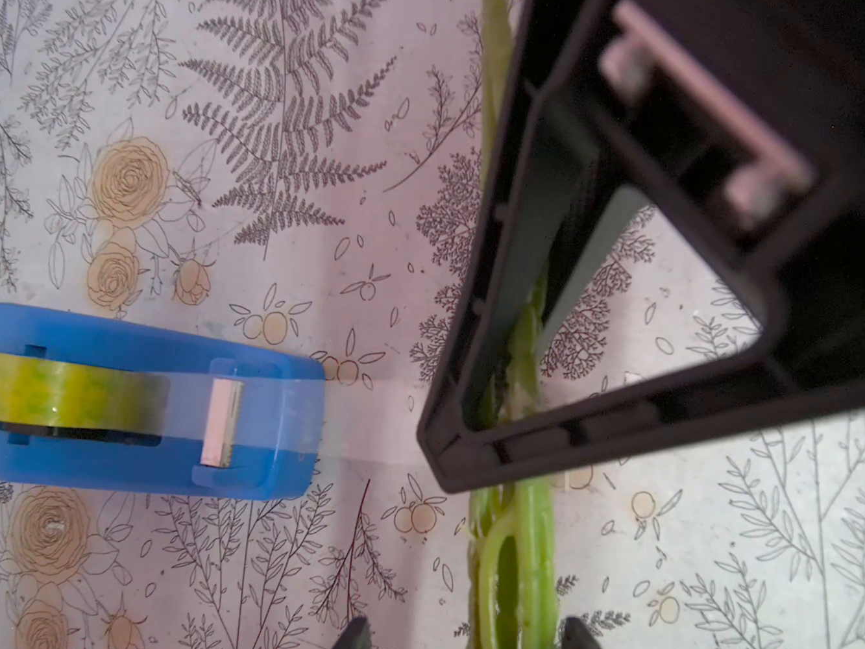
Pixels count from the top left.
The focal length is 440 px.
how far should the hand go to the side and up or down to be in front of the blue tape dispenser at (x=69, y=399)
12.2 centimeters left and 2.5 centimeters up, then it's aligned.
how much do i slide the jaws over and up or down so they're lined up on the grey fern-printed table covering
11.3 centimeters left and 8.7 centimeters up, roughly.
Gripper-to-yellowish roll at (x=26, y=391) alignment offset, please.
Approximately 13.1 centimeters left and 2.9 centimeters up.
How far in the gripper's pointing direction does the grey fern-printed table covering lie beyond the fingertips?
It's 14.7 centimeters.
